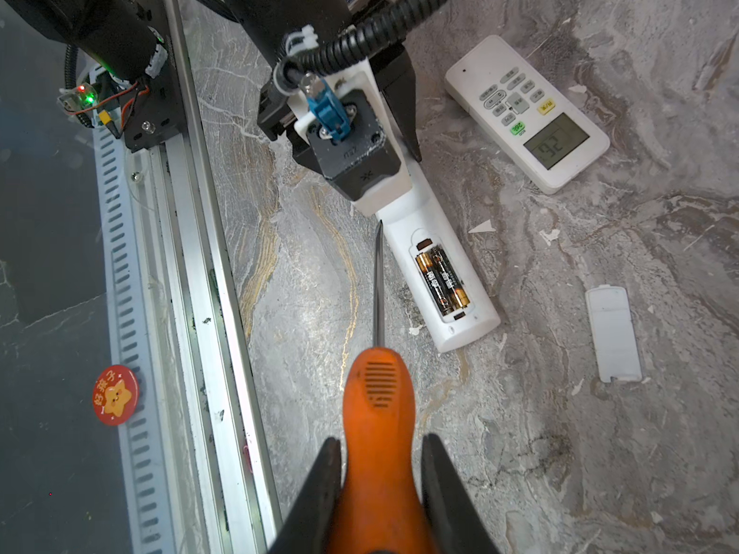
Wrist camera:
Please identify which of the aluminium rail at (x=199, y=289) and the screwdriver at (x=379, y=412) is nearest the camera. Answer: screwdriver
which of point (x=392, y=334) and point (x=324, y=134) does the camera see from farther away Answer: point (x=392, y=334)
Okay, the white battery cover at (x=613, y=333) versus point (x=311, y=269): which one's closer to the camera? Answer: white battery cover at (x=613, y=333)
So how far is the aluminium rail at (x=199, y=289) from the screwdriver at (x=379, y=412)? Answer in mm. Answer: 275
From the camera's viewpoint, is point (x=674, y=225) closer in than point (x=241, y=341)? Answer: yep
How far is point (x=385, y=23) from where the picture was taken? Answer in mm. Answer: 111
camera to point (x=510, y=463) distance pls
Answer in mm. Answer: 218
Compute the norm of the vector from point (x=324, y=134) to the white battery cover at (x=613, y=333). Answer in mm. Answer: 224
